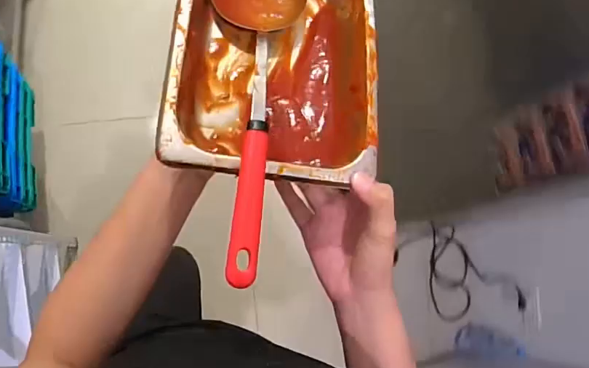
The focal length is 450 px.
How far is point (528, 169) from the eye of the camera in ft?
1.665

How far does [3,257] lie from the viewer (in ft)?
2.328

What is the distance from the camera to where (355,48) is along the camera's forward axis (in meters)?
0.347

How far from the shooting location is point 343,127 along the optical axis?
1.133 ft

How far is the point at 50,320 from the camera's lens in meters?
0.299

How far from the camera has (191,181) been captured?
36.0cm

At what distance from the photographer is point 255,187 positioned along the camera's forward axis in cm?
28.5

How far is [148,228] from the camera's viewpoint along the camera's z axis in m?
0.338

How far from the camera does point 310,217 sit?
377 millimetres

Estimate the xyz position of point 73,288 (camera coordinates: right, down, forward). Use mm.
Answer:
(-169, 83, 310)

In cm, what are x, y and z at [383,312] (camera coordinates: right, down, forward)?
(7.1, 9.9, 33.4)
